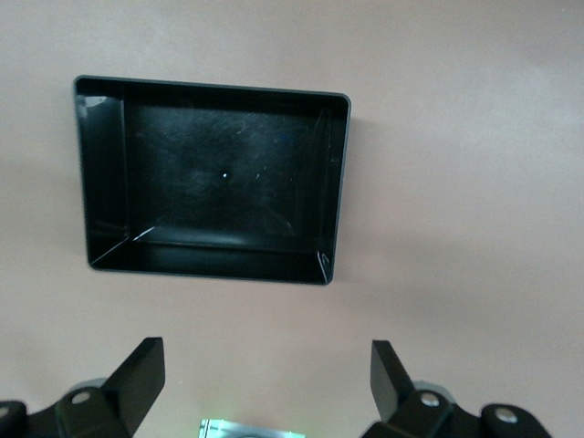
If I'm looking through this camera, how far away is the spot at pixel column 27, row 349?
~589 mm.

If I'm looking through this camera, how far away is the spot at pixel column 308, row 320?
~578 mm.

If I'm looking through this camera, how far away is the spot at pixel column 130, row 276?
~559 mm.

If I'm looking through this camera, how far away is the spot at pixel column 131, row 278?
~559 mm.

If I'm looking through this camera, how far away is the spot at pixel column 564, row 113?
~501 mm.

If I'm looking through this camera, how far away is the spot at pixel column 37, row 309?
~571 mm.

